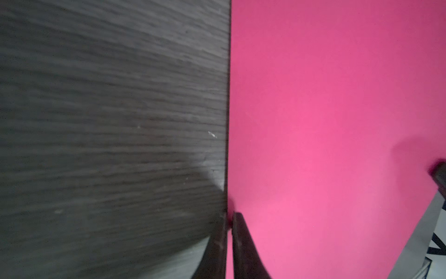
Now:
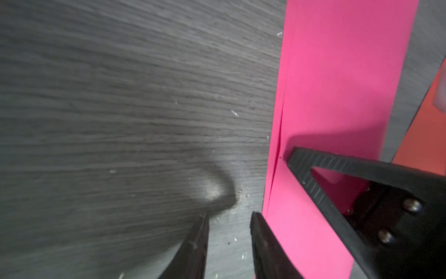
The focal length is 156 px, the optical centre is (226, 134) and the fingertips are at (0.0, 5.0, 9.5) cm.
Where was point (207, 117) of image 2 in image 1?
[179, 141]
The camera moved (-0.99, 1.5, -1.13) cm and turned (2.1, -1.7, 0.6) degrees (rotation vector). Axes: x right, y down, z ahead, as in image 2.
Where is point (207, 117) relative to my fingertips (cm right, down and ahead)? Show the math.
In image 1: (179, 141)
Lens distortion: small
Corrected for the turn = (179, 141) rotated by (-2.1, 1.7, -0.6) degrees = (184, 147)
Disparity in y = 147 - 117 = 30 px
Pixels from centre = 147 - 134 = 13 px
Depth = (focal length * move down - pixels from centre * move ahead) / disparity = (156 * 1.5 - 13 * (-1.13)) / 30 = (234 - (-14.69)) / 30 = 248.69 / 30 = 8.3 cm
Right of the camera = (x - centre x) * depth / focal length = (207 - 226) * 8.3 / 156 = -1.0 cm
Down from the camera = (y - centre y) * depth / focal length = (117 - 134) * 8.3 / 156 = -0.9 cm
Offset = (right, down, depth) - fingertips = (-1.0, -0.9, 8.3) - (0.0, 5.0, 9.5) = (-1.0, -5.9, -1.2) cm
Between the fingers? no
